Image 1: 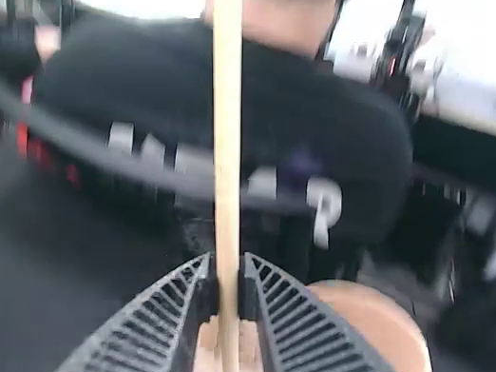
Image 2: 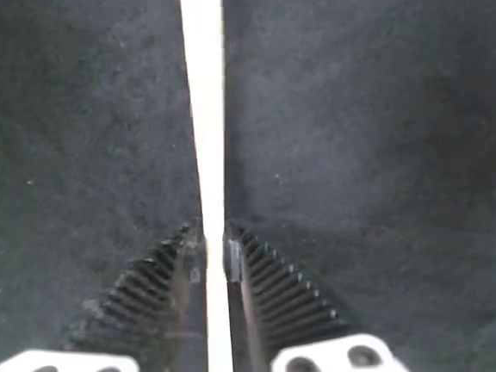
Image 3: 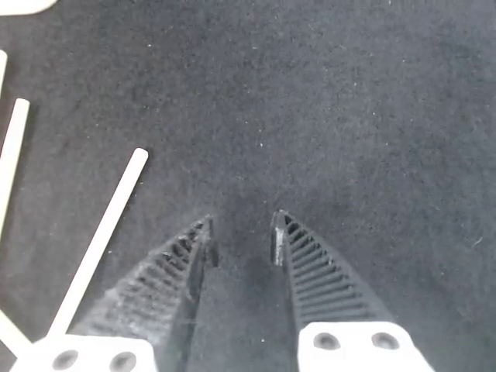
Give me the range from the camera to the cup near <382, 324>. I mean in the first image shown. 24.7 centimetres
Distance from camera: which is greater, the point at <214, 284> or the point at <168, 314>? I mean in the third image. the point at <214, 284>
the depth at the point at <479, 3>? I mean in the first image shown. 132.3 centimetres
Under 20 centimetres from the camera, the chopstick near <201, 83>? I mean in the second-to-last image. yes
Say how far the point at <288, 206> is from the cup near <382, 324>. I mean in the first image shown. 23.9 centimetres
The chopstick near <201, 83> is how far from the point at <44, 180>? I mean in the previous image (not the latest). 5.7 centimetres
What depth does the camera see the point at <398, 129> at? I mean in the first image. 53.5 centimetres
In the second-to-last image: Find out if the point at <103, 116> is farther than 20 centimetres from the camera no
